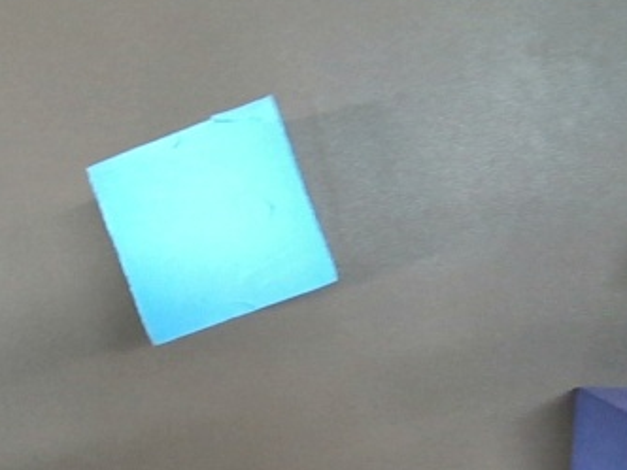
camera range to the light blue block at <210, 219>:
22 centimeters
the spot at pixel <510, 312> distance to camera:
28 centimeters
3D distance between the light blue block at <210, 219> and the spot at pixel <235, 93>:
7 centimeters
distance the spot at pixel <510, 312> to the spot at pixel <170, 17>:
17 centimeters
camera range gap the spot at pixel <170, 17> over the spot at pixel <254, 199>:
6 centimeters
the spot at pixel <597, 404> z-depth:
27 centimeters
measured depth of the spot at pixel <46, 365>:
28 centimeters
